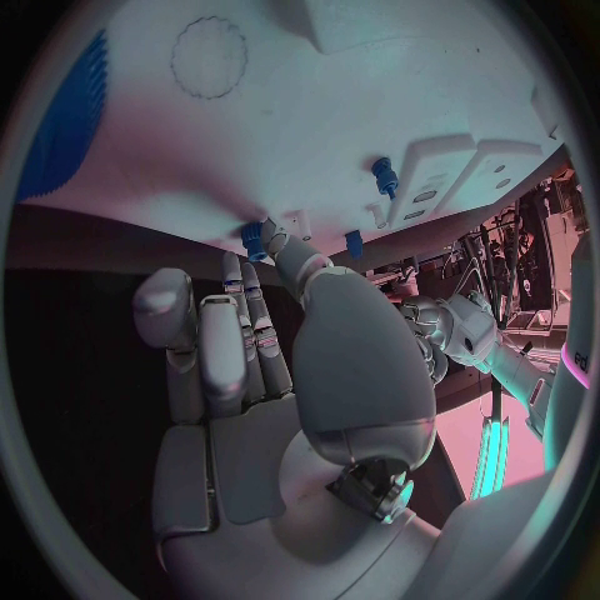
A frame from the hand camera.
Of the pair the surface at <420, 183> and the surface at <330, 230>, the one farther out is the surface at <330, 230>.
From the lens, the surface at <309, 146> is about 71 mm away.
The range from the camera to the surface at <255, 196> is 96 mm.
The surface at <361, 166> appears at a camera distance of 91 mm.
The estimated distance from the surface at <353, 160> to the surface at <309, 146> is 31 mm.
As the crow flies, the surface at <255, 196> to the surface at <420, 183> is 126 mm.
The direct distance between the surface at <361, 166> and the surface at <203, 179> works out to 94 mm.
